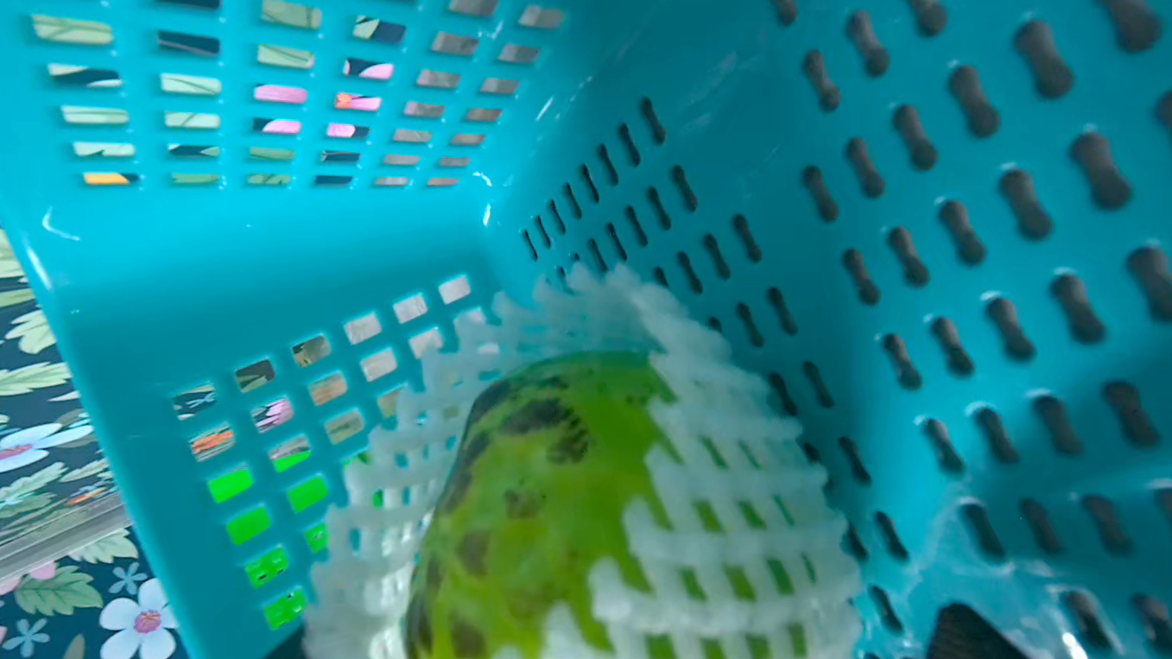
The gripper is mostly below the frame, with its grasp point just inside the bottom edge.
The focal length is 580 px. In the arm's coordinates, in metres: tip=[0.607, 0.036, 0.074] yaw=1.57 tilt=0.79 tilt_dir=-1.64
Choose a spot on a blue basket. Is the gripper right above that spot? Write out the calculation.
Blue basket: at (978, 84)
Where the gripper would land: (630, 636)
Error right in the picture ≈ 0.020 m
Error up in the picture ≈ 0.079 m
Picture right, in the arm's axes = (cos(yaw), sin(yaw)) = (cos(1.57), sin(1.57)) = (0.001, 1.000)
Picture up, in the arm's axes = (-sin(yaw), cos(yaw)) = (-1.000, 0.001)
Move = error right * picture right + error up * picture up = 0.020 * (0.001, 1.000) + 0.079 * (-1.000, 0.001) = (-0.079, 0.020) m
Target = tip + move = (0.607, 0.036) + (-0.079, 0.020) = (0.528, 0.056) m
Length of the move = sqrt((-0.079)^2 + 0.020^2) = 0.081 m
Lined up (within 0.02 m)? 0.081 >= 0.02, so no
